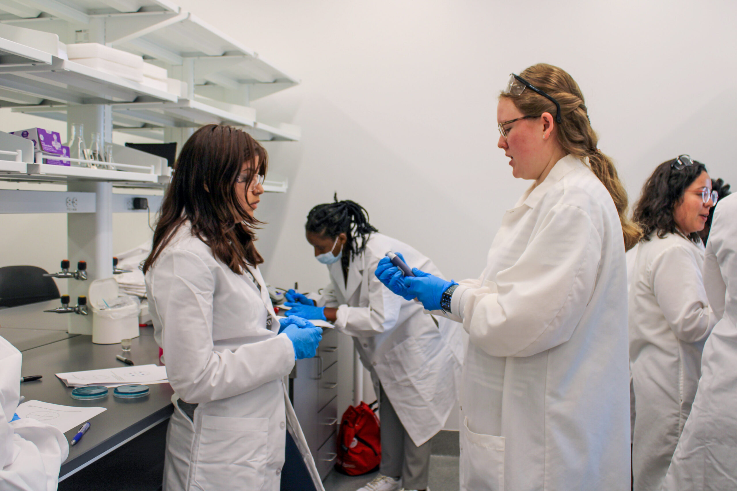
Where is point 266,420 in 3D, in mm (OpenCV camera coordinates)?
(-252, 434, 1209)

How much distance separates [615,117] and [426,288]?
1.94 meters

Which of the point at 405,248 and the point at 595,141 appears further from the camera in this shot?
the point at 405,248

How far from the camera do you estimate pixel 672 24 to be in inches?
100

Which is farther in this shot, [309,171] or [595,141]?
[309,171]

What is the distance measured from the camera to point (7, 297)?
8.02ft

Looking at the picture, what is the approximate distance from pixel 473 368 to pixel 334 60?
7.28 ft

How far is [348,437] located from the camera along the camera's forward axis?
8.07 ft

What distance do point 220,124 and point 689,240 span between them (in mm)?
1728

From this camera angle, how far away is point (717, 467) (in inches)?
53.8

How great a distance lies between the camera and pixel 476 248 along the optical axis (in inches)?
109

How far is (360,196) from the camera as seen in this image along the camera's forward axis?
9.48 feet

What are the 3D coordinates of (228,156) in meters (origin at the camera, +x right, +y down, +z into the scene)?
(-0.34, -0.22, 1.18)

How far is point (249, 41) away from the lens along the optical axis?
117 inches

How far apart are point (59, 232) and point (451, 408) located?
2417mm

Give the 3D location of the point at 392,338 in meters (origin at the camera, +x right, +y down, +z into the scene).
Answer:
(0.11, 0.41, 2.17)

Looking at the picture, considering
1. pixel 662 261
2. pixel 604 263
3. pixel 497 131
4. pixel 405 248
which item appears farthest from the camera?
pixel 497 131

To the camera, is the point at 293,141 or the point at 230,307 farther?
the point at 293,141

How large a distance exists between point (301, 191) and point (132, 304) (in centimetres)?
128

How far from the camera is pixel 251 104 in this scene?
3002mm

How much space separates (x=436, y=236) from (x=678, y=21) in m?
1.68

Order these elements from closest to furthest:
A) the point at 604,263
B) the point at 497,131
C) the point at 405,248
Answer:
the point at 604,263
the point at 405,248
the point at 497,131

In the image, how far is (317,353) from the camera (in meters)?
2.21
